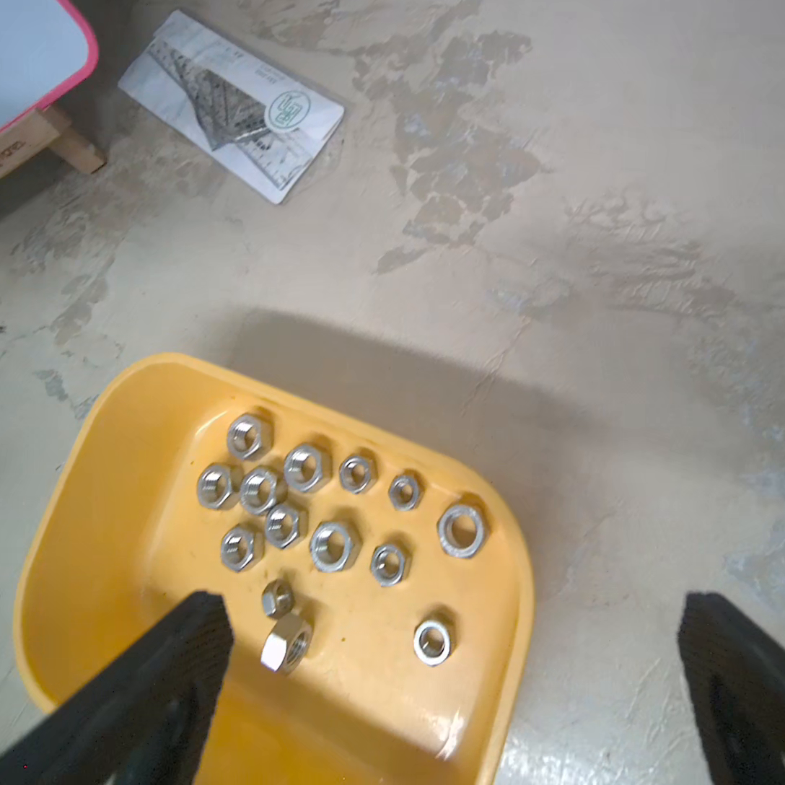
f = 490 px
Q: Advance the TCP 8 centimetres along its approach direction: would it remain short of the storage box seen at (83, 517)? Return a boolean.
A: True
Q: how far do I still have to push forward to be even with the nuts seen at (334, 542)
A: The nuts seen at (334, 542) is 138 millimetres ahead.
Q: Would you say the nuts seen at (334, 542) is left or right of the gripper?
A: My answer: left.
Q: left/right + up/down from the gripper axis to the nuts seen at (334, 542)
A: The sideways and vertical offset from the gripper's axis to the nuts seen at (334, 542) is 69 millimetres to the left and 127 millimetres down.
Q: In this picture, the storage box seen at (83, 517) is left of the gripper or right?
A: Looks like left.
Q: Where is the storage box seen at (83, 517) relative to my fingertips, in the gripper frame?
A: It's 207 millimetres to the left, 111 millimetres down and 138 millimetres forward in the gripper's frame.
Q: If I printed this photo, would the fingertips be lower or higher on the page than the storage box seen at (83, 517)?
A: The fingertips are lower in the photo.
